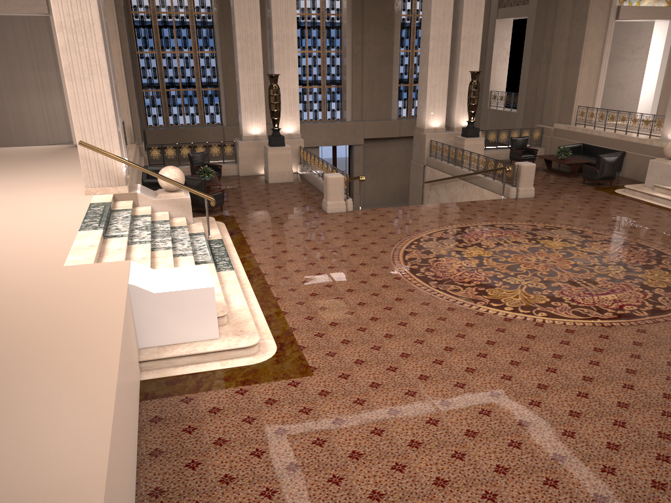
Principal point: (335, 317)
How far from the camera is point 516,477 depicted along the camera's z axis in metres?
4.86

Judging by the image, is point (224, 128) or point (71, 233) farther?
point (224, 128)

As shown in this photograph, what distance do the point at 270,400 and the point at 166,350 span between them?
1538mm

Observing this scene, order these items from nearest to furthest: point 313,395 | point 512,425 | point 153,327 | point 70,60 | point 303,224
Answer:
point 512,425 → point 313,395 → point 153,327 → point 70,60 → point 303,224

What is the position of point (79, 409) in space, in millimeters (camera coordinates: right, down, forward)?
(-1811, 651, 4086)

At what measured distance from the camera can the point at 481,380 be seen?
20.6 ft

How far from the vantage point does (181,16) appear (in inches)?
852

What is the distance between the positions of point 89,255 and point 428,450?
4.84 m

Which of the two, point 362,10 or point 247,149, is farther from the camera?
point 362,10

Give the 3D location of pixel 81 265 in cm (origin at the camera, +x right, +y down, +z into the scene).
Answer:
(-304, -62, 690)

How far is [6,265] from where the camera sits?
6.92 metres

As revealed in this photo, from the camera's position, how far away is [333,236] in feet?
37.2

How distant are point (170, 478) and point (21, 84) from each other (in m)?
21.6

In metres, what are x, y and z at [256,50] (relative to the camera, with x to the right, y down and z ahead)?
(-2.20, -7.46, 16.11)

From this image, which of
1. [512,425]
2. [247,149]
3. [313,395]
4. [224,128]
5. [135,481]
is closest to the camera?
[135,481]

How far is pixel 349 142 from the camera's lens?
24.3m

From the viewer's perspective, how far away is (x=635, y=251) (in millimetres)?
10394

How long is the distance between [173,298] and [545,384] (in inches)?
167

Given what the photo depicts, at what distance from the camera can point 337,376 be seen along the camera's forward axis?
21.0 ft

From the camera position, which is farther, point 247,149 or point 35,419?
point 247,149

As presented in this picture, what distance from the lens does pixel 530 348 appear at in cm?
698

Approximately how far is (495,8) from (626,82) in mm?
6279

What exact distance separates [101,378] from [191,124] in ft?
68.5
